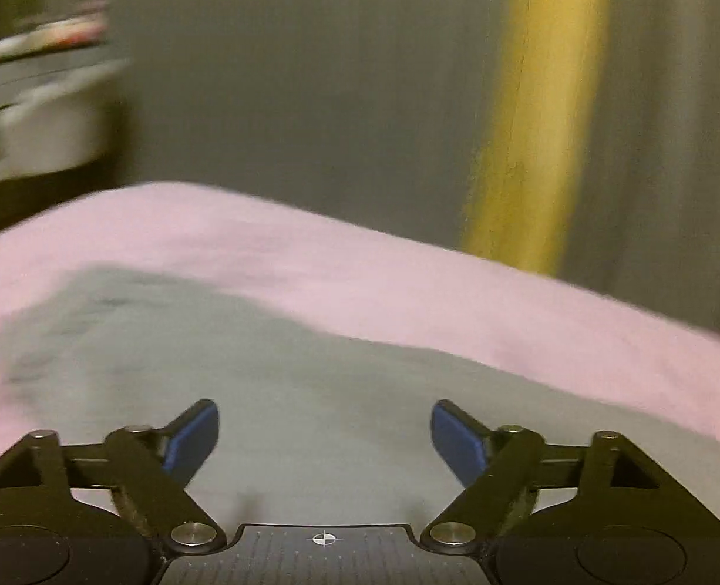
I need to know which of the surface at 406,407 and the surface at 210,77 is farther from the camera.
surface at 210,77
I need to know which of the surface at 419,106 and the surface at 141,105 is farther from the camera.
surface at 141,105
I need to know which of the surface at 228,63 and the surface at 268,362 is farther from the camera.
surface at 228,63
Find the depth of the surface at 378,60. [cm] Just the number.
113.9
